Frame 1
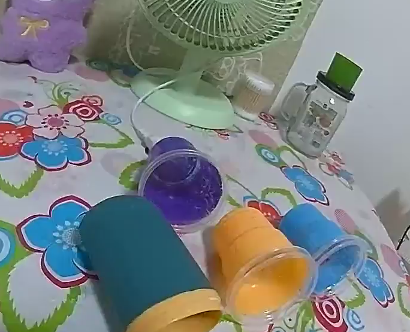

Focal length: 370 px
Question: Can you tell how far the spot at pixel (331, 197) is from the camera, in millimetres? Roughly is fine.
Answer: 555

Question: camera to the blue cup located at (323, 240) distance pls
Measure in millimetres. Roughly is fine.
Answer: 322

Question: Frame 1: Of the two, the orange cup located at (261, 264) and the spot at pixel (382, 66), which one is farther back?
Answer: spot at pixel (382, 66)

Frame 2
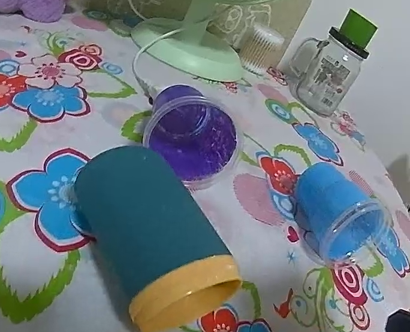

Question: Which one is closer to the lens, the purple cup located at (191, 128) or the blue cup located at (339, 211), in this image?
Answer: blue cup

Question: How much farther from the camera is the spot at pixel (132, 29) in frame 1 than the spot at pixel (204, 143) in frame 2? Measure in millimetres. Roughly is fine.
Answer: 282

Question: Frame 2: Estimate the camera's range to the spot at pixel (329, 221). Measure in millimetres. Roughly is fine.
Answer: 300

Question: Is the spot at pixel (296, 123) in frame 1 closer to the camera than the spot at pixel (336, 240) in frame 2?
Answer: No

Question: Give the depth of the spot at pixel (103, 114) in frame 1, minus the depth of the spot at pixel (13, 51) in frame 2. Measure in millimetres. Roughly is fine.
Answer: 89

